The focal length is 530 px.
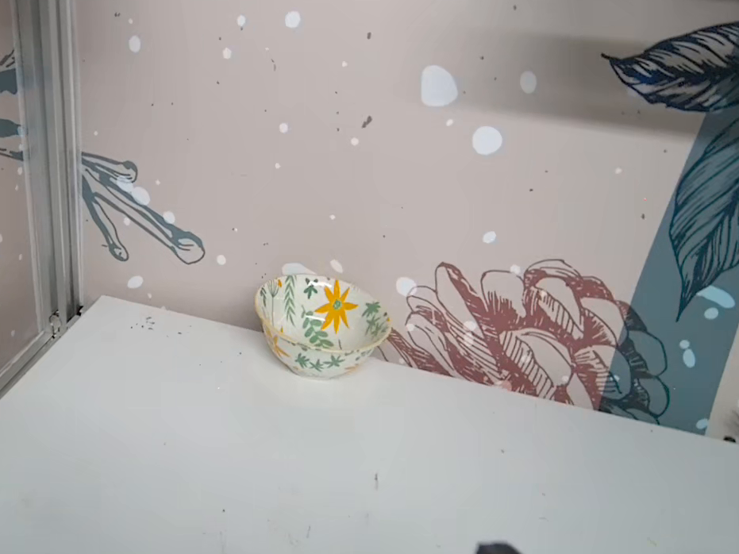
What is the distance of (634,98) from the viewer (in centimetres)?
49.7

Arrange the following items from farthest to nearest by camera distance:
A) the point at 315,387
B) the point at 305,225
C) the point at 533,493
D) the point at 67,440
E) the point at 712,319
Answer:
the point at 712,319 → the point at 305,225 → the point at 315,387 → the point at 533,493 → the point at 67,440

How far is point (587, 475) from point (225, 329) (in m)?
0.318

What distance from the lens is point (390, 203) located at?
1.708 ft

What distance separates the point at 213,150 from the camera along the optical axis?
0.495 metres

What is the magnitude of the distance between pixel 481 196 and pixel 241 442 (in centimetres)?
29.2

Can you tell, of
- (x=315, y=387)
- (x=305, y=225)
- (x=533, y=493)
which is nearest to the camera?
(x=533, y=493)

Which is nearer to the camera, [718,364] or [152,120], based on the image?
[152,120]

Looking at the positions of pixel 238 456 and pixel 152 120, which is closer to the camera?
pixel 238 456

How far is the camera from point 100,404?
39.2cm

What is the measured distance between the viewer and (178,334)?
1.636ft

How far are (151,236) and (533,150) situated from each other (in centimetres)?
36.2

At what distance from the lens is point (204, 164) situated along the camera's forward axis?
499mm

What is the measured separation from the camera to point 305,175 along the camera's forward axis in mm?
507

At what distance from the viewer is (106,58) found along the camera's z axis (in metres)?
0.459

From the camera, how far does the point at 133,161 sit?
49.5 cm

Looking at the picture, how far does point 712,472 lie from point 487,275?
8.36 inches

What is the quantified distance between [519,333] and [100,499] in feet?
1.322

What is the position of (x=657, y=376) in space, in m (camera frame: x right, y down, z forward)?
(0.247, 0.084, 0.582)

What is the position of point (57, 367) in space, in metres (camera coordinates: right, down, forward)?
(-0.268, 0.075, 0.413)

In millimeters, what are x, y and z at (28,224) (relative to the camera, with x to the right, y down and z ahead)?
(-337, -49, 467)

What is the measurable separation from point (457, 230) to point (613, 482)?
0.714 feet

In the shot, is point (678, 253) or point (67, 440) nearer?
point (67, 440)
